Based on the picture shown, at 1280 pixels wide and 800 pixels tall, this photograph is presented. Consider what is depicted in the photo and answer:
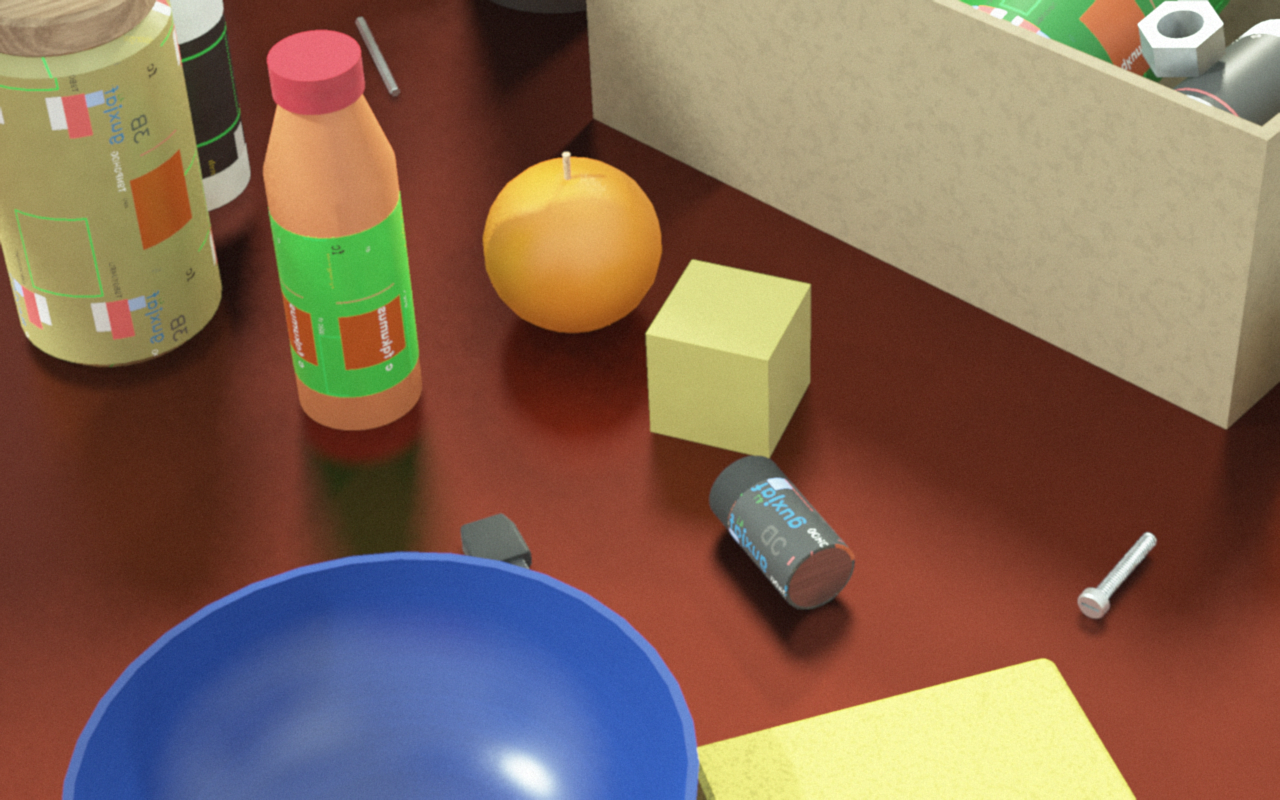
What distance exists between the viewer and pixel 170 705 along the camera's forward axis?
75.6cm

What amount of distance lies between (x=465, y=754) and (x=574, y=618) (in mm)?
56

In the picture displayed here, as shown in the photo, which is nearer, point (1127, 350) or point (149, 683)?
point (149, 683)

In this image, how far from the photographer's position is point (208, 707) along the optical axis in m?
0.77

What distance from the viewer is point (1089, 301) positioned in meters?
0.91

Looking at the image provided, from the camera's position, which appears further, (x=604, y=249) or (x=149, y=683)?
(x=604, y=249)

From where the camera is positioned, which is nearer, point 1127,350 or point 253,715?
point 253,715

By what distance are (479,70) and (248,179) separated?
0.12 metres

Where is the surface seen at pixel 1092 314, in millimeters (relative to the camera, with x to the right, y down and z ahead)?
(159, -30, 911)

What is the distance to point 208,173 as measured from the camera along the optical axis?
3.299 feet

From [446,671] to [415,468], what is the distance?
12.6cm

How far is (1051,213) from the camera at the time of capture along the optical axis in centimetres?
90.0

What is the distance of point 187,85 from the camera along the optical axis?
0.98 metres

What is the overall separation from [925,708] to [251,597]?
20.1cm

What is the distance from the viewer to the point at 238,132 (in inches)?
39.84

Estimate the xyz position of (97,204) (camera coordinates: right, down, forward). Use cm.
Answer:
(-18.6, -6.7, 89.1)

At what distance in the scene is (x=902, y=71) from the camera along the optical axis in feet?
3.00

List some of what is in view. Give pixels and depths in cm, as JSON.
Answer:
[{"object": "cube", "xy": [729, 358], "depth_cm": 86.9}]
